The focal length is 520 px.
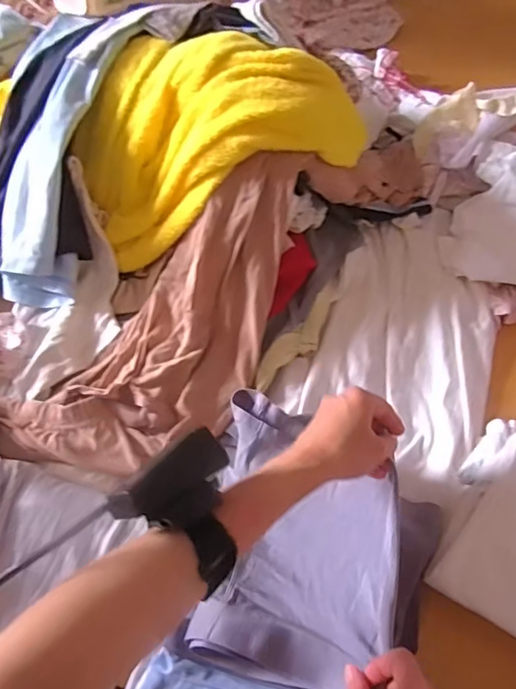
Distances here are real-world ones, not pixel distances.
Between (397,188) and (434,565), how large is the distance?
1.581ft

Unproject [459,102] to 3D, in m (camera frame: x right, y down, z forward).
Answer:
(0.295, -0.348, 0.761)

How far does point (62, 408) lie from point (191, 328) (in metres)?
0.15

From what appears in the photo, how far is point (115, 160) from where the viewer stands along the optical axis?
2.014 ft

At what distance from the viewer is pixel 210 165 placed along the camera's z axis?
1.824 feet

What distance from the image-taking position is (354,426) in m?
0.38

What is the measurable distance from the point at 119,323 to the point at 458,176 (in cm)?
49.9

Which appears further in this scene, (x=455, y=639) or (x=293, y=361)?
(x=293, y=361)

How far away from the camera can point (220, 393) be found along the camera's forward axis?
564 millimetres

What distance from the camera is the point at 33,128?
0.60 meters

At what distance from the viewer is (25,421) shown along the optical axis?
1.730 ft

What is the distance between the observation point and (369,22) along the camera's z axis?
3.445ft

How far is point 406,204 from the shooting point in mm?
705

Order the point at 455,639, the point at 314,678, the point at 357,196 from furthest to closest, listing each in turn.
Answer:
the point at 357,196 > the point at 455,639 > the point at 314,678

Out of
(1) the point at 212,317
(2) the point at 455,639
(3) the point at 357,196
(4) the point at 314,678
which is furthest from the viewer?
(3) the point at 357,196

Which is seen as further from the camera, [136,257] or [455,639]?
[136,257]

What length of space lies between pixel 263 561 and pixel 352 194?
17.38 inches

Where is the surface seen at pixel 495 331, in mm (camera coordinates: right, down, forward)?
(304, -15, 641)

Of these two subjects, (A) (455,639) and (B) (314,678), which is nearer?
(B) (314,678)

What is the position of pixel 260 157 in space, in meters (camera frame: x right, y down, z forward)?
(0.005, -0.194, 0.564)

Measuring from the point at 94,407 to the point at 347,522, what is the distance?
0.27 metres

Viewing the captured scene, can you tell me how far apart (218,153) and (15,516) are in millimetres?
400

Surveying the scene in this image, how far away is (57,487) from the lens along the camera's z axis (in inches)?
19.22
